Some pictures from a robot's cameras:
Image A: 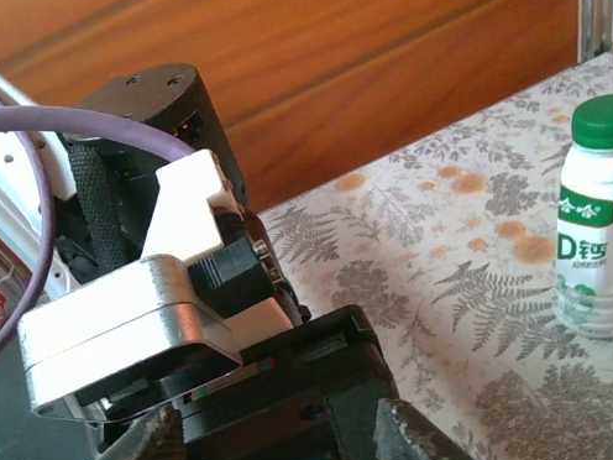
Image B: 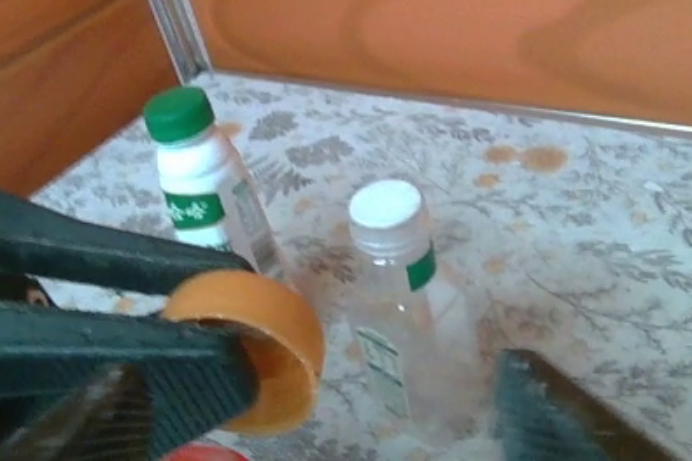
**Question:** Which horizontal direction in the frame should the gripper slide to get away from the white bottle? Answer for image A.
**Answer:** left

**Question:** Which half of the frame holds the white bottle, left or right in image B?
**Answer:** left

